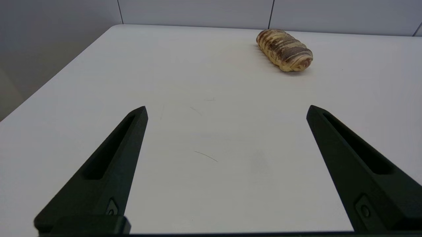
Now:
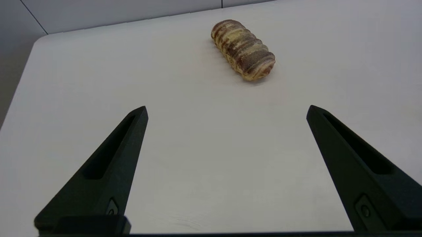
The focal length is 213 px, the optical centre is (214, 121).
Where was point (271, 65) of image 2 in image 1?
[308, 59]
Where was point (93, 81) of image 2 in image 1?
[149, 52]
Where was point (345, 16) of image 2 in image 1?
[383, 49]
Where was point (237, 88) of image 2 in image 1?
[274, 75]
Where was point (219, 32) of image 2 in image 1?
[264, 34]
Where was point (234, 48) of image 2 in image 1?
[276, 44]
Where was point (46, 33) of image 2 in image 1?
[122, 22]
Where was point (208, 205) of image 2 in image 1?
[230, 145]
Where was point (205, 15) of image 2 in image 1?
[253, 31]
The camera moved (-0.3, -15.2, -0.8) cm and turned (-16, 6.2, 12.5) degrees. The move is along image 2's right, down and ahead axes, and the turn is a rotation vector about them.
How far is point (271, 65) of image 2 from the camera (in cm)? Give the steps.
Match in image 1: (308, 59)
Lens distortion: small
Without the rotation = (308, 59) rotated by (16, -6.2, -12.5) degrees = (269, -28)
Shift in y = -28 - 65 = -93 px
Pixels from centre = -28 - 121 = -149 px
Depth = (focal length * move down - pixels from centre * move ahead) / shift = (213 * (-15.2) - (-149) * (-0.8)) / (-93) = (-3237.6 - 119.2) / (-93) = -3356.8 / (-93) = 36.1 cm
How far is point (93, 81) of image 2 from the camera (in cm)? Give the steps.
Match in image 1: (149, 52)
Lens distortion: small
Without the rotation = (149, 52) rotated by (16, -6.2, -12.5) degrees = (88, -5)
Shift in y = -5 - 81 = -86 px
Pixels from centre = -5 - 121 = -126 px
Depth = (focal length * move down - pixels from centre * move ahead) / shift = (213 * (-15.2) - (-126) * (-0.8)) / (-86) = (-3237.6 - 100.8) / (-86) = -3338.4 / (-86) = 38.8 cm
